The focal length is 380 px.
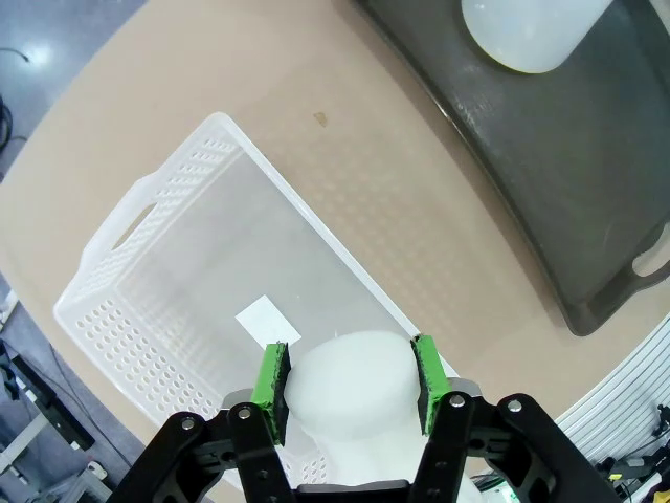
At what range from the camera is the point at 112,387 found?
335 millimetres

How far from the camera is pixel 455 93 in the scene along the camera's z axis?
0.879 ft

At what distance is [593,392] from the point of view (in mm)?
506

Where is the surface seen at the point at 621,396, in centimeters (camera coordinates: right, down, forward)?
(52.6, 25.6, 51.8)

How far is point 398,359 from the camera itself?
0.131 m

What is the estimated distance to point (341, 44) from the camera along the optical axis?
0.858 ft

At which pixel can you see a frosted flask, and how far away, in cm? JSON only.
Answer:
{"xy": [351, 390], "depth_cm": 12.4}

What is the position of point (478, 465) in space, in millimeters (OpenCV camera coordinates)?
(163, 235, 361)

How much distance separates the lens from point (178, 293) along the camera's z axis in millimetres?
308

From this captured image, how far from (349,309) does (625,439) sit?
0.722m

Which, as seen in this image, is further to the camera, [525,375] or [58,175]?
[525,375]

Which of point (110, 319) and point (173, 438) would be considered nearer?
point (173, 438)

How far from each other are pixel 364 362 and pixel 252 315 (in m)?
0.198

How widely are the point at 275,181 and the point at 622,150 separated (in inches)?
12.63

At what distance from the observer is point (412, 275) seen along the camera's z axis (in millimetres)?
308

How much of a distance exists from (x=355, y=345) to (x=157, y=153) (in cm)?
23.8

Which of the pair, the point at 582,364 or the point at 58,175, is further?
the point at 582,364

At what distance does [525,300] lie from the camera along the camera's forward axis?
1.036 feet
